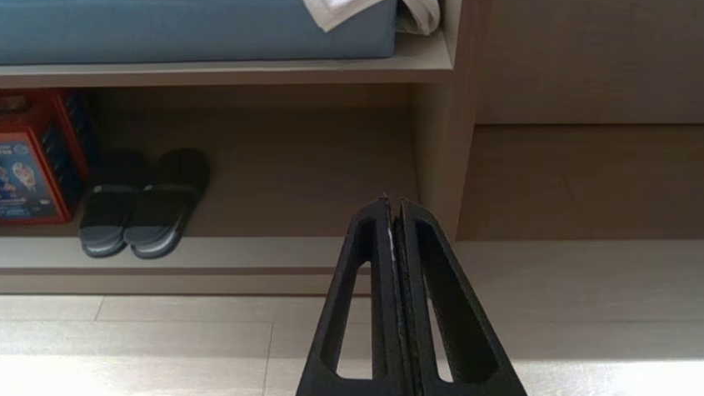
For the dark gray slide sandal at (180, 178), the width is 10.1 centimeters.
